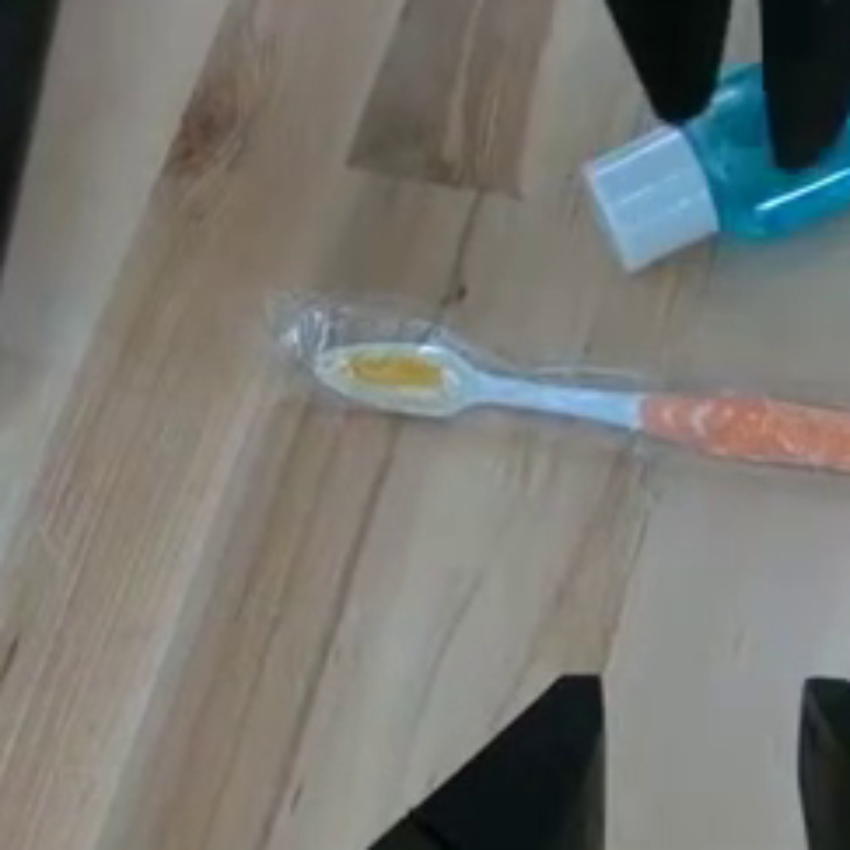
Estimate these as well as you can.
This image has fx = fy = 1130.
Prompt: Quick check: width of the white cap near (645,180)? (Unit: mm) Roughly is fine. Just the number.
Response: 21

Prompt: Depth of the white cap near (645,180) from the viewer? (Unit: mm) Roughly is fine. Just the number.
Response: 218

